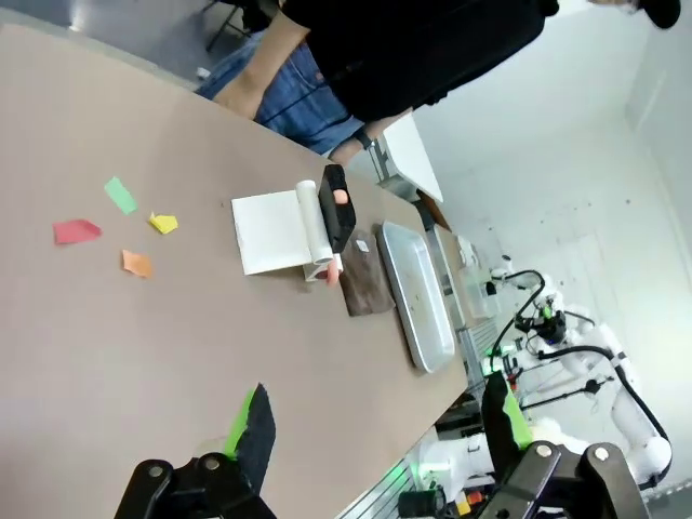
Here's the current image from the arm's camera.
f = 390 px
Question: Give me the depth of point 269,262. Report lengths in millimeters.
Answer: 475 millimeters

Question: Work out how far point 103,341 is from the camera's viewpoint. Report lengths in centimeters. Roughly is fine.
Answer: 28 centimeters

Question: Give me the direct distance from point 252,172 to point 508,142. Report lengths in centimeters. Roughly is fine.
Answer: 356 centimeters

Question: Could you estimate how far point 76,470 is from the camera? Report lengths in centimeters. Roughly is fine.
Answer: 22 centimeters

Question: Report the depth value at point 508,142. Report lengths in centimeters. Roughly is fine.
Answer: 348 centimeters

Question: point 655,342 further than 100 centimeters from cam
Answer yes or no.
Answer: yes

